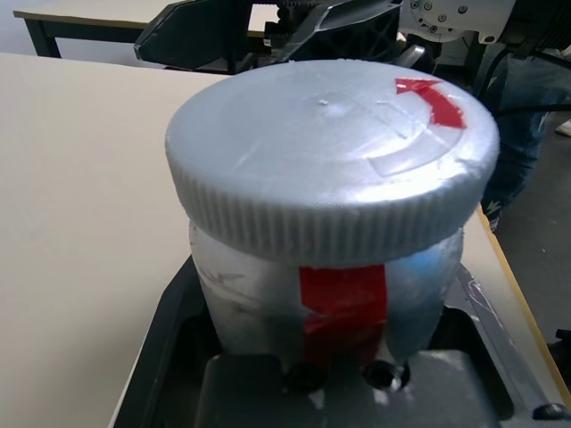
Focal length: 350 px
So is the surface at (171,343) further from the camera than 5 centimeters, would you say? yes
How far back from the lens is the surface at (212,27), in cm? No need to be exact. It's 19 centimeters away.
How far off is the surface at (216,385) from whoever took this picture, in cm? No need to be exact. The depth is 6 centimeters.
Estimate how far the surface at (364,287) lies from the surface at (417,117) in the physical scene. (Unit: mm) It comes to 33 millimeters.
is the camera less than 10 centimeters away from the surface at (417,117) yes
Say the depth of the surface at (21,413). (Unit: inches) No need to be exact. About 7 inches.
